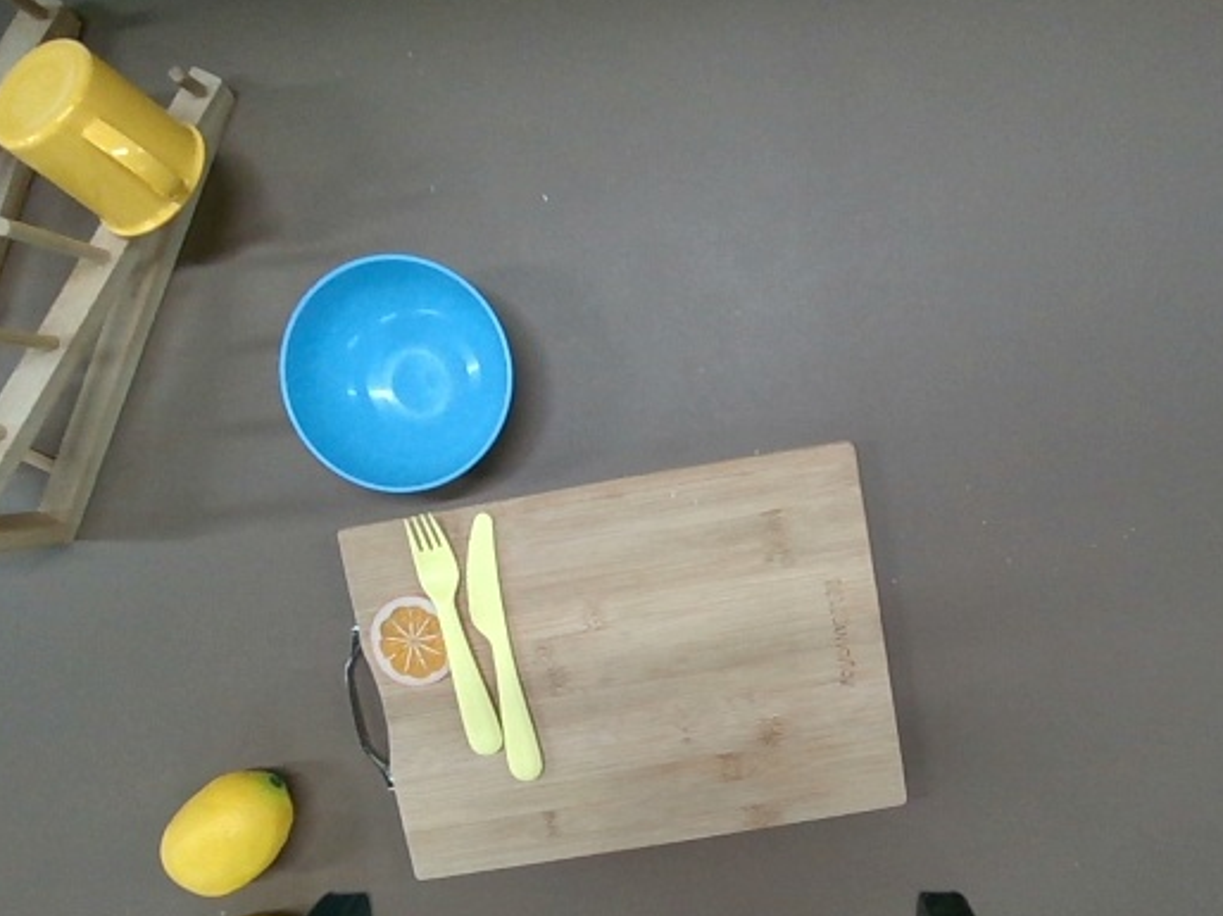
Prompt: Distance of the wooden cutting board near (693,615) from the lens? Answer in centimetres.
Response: 58.3 centimetres

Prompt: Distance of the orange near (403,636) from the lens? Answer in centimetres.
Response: 58.4 centimetres

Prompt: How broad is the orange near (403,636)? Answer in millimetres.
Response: 46 millimetres

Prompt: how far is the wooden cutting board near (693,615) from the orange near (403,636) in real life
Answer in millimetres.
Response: 185 millimetres

